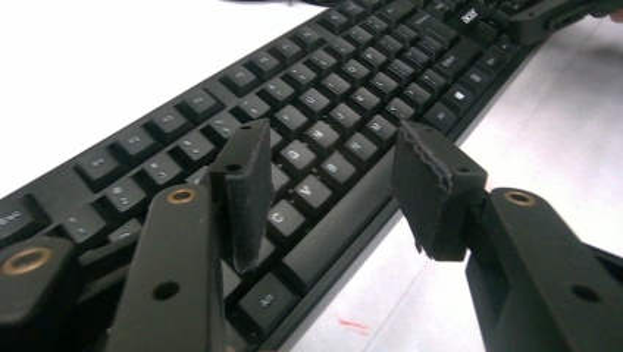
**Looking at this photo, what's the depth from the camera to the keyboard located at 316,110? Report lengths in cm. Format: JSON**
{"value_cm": 17.5}

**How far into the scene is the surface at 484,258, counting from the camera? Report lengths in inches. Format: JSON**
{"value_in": 3.0}

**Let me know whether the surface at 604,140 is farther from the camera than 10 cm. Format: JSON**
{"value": true}

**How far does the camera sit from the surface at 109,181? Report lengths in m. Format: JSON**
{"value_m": 0.144}

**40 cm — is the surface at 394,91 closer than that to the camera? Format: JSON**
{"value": true}

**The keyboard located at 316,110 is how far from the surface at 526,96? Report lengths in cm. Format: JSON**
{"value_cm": 16.8}

